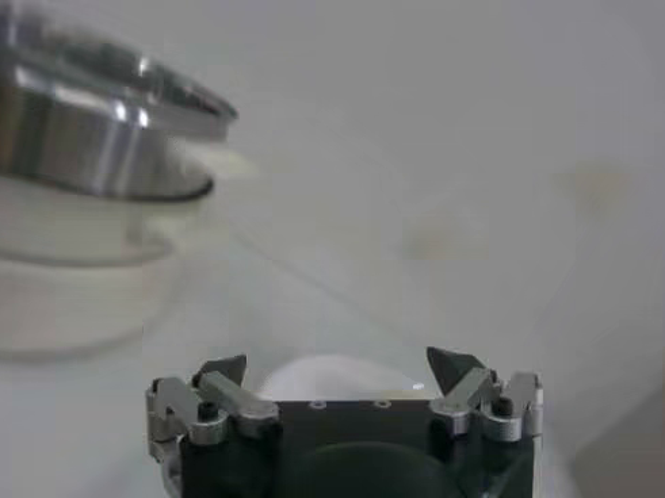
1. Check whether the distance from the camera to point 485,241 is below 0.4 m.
nope
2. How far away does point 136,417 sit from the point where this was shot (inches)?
Approximately 13 in.
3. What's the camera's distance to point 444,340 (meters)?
About 0.65 m.
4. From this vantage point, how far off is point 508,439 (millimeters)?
Its depth is about 150 mm.
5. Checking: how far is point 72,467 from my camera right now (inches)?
Point 72,467 sits about 11 in away.
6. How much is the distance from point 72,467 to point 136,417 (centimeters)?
approx 6 cm
